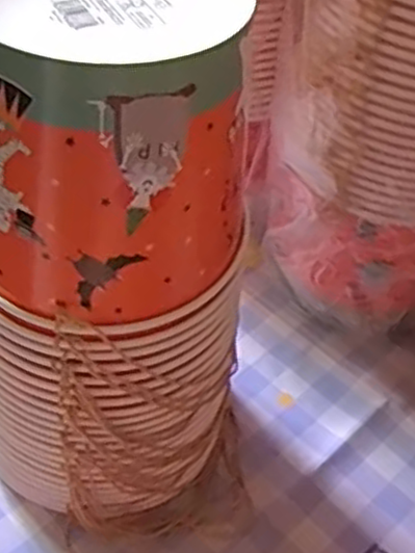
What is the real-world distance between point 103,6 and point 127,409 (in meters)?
0.208

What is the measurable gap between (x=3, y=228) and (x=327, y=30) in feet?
0.780

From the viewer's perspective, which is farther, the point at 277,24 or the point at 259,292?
the point at 259,292

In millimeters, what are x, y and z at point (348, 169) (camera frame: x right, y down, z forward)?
(91, -69, 505)

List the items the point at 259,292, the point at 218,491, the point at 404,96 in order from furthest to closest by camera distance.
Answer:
the point at 259,292, the point at 218,491, the point at 404,96

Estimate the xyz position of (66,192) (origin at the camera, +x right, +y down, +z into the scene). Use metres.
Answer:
(-0.060, -0.035, 0.325)

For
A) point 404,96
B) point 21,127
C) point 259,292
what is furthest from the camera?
point 259,292

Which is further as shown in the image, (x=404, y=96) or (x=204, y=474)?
(x=204, y=474)

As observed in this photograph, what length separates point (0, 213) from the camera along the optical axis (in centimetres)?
34.4

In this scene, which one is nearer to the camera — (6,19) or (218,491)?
(6,19)

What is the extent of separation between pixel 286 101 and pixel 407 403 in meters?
0.239

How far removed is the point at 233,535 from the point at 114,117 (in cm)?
30.7

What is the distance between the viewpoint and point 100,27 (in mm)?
329

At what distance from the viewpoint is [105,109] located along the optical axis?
299 millimetres

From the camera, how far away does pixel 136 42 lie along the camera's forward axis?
0.324 meters

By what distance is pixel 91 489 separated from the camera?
0.479 meters

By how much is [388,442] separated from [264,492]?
99 millimetres

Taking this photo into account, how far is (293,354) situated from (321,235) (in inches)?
3.93

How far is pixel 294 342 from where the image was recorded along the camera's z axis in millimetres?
619

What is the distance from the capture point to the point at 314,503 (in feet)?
1.726

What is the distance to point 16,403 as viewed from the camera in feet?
1.400

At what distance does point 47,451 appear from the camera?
449 millimetres

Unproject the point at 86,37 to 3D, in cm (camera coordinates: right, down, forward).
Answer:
(-5.1, -10.0, 32.2)
